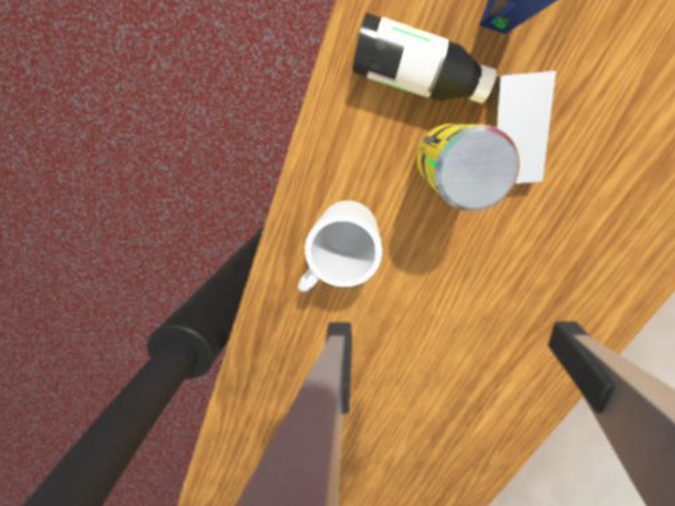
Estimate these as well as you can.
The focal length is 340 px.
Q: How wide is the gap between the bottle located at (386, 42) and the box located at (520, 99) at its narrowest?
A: 0.008 meters
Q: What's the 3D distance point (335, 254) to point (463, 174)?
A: 0.191 meters
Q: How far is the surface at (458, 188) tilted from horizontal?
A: 0 deg
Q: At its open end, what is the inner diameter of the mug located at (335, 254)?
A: 0.066 meters
